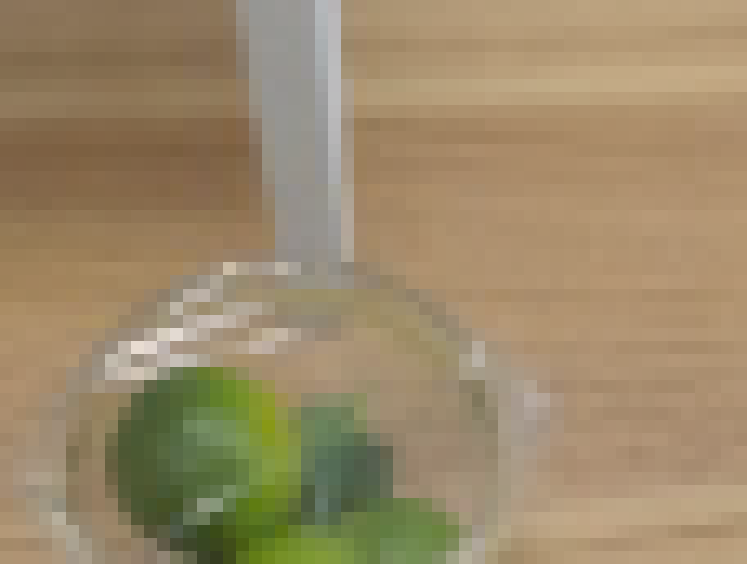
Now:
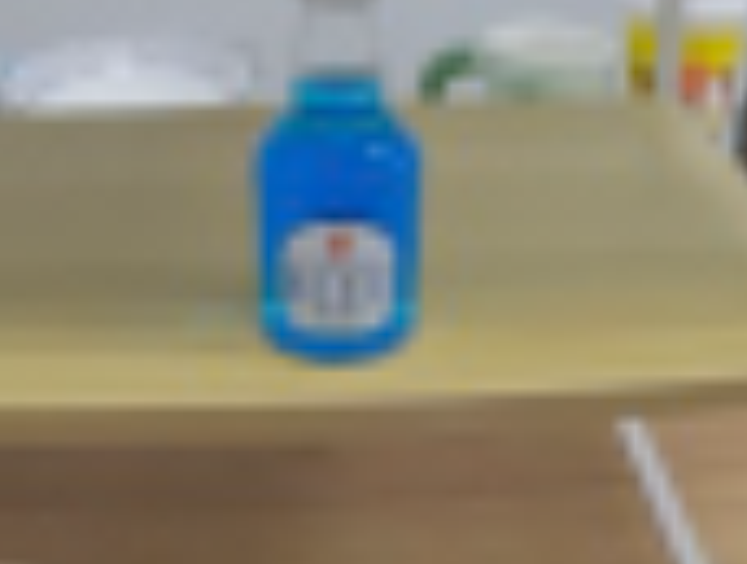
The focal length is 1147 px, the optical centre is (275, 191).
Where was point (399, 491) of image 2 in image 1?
out of view
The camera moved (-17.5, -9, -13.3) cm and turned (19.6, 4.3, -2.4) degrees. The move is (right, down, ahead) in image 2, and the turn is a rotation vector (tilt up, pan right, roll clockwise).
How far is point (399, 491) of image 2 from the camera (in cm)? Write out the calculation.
Same point in image 1: out of view, so can't triangulate
Estimated depth: about 47.2 cm
